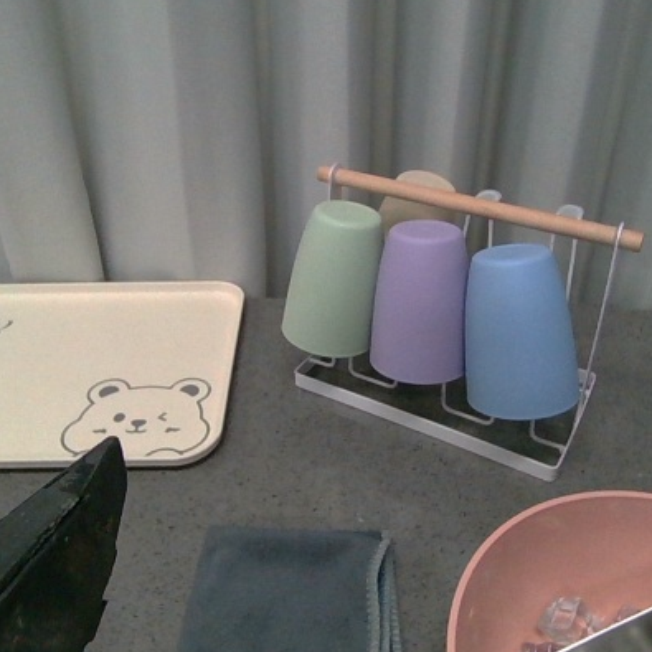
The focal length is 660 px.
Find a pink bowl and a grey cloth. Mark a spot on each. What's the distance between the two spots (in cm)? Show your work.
Pink bowl: at (591, 598), depth ≈ 34.9 cm
Grey cloth: at (286, 614), depth ≈ 37.2 cm
Offset across the image ≈ 16.6 cm
Depth offset = 37.2 - 34.9 = 2.3 cm
Straight-line distance = √(offset across the image² + depth offset²) = √(16.6² + 2.3²) = 16.8 cm
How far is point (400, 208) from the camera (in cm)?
52.7
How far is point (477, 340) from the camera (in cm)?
44.8
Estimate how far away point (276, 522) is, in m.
0.44
